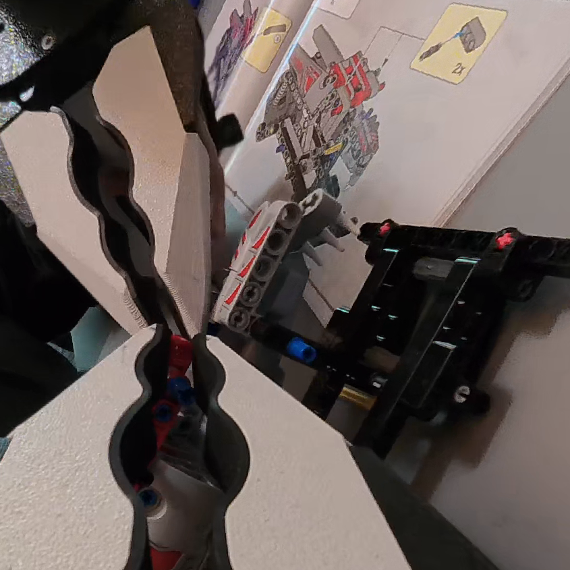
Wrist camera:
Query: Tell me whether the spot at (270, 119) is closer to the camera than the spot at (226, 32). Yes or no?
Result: Yes
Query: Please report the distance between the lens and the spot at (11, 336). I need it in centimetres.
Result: Maybe 40.8 centimeters.
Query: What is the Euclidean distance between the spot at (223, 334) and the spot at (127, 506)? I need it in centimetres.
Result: They're about 10.5 centimeters apart.
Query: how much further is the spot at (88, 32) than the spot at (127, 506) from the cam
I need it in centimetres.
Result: Looks like 11.5 centimeters.
